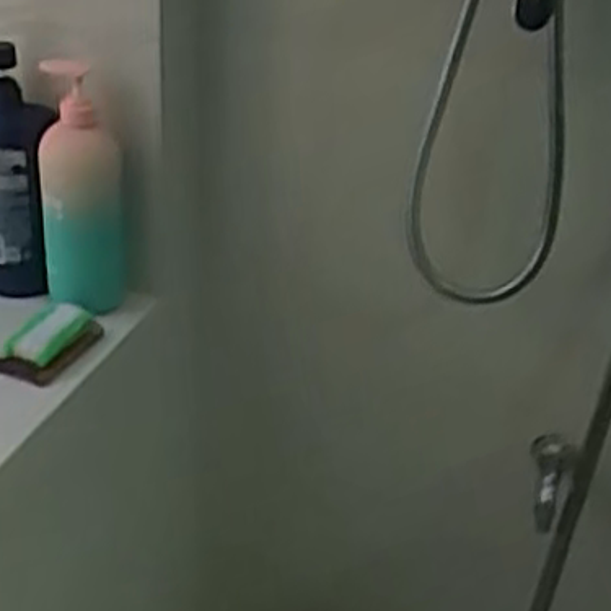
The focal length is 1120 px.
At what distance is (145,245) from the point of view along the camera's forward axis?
1216mm

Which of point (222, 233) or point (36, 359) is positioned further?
point (222, 233)

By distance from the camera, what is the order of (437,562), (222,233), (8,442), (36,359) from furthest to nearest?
1. (437,562)
2. (222,233)
3. (36,359)
4. (8,442)

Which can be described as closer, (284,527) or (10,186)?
(10,186)

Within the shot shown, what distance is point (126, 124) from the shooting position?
1.133 m

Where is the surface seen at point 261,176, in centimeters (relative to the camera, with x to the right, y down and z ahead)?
(-4.7, -13.6, 117.7)

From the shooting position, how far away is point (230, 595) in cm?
148.0

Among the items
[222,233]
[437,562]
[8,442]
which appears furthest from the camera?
[437,562]

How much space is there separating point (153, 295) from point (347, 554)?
436mm

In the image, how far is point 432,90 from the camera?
3.624 feet

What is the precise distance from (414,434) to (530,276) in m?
0.256

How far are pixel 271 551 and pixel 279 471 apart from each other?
0.144m

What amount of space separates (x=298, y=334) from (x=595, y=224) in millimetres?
345

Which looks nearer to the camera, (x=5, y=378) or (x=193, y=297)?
(x=5, y=378)

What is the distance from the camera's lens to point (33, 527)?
116.5 centimetres

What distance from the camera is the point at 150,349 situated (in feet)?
4.100

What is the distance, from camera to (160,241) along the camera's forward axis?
3.987 ft

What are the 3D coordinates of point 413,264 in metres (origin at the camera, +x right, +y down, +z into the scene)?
(0.117, -0.044, 1.216)

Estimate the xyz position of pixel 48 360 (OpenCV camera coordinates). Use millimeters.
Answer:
(-257, 55, 1112)

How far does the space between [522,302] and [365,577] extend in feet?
1.465

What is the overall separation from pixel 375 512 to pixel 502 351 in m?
0.277

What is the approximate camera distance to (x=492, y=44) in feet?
3.412

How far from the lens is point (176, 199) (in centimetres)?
118.7
